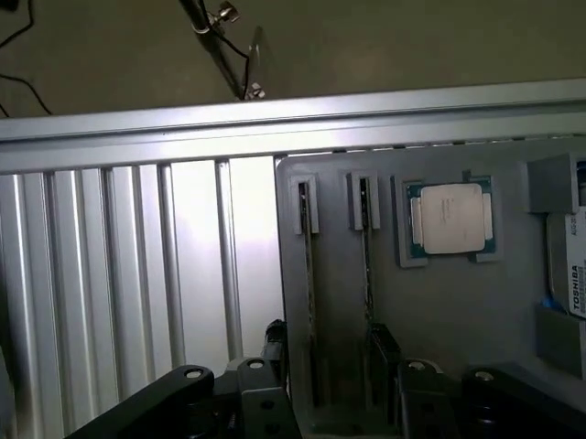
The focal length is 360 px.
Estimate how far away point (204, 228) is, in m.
0.24
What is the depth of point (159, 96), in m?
1.12
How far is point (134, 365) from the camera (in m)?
0.25
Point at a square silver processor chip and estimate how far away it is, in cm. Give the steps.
Position in the image: (450, 214)
Opposite edges: (412, 221), (491, 216)
Size in pixels = sqrt((491 - 412)^2 + (221 - 216)^2) = 79 px
Physical size ≈ 4.8 cm
Distance from the camera = focal length * physical size / size in pixels = 360 * 4.8 / 79 = 21.9 cm
